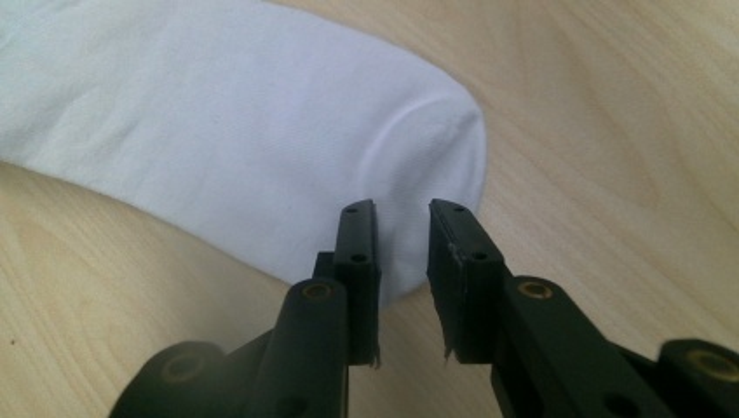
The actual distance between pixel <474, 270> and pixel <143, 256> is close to 118 millimeters.
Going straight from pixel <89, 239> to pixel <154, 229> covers 24 millimeters.
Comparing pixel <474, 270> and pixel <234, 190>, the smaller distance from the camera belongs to pixel <474, 270>.
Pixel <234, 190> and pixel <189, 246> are 25 millimeters apart.
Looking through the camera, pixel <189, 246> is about 133 millimeters away.
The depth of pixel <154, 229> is 135 millimeters.
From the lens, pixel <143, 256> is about 134 millimeters away.
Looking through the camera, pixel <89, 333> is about 133 millimeters away.
